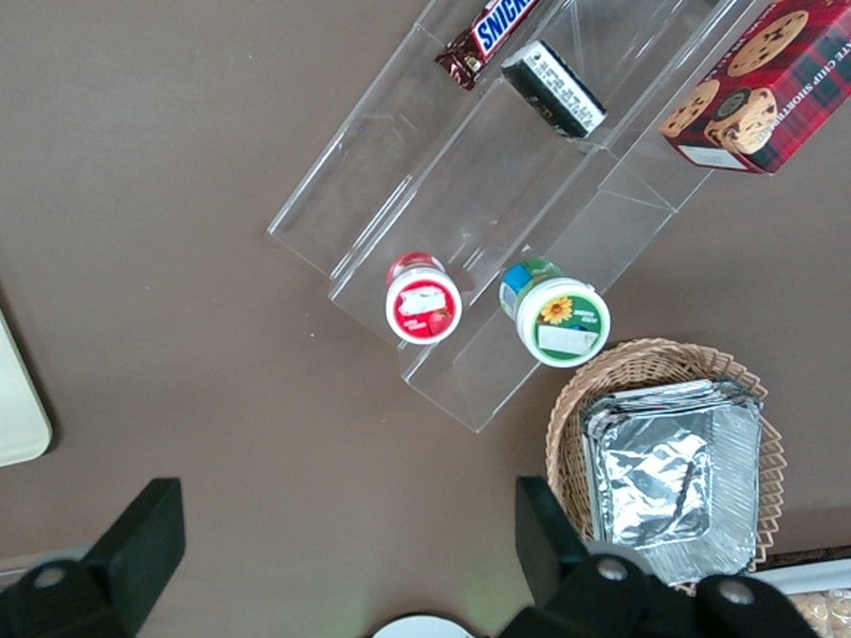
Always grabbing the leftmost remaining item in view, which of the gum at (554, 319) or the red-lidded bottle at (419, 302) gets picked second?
The gum
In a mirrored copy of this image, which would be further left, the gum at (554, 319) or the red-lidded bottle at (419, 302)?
The gum
